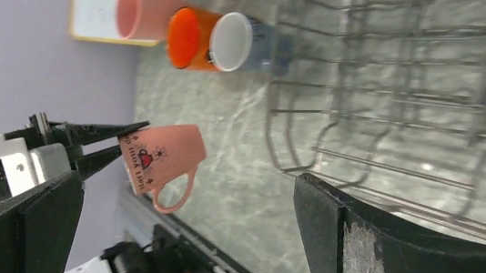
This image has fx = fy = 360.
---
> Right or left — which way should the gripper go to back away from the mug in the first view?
right
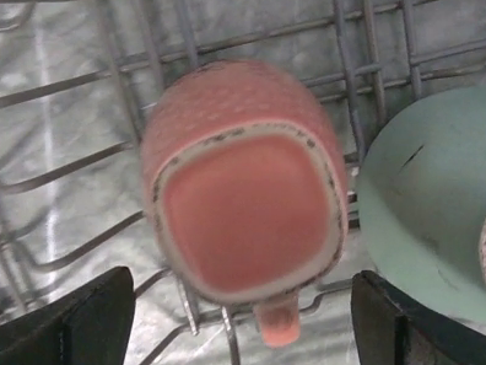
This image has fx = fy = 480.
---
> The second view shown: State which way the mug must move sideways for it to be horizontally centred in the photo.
left
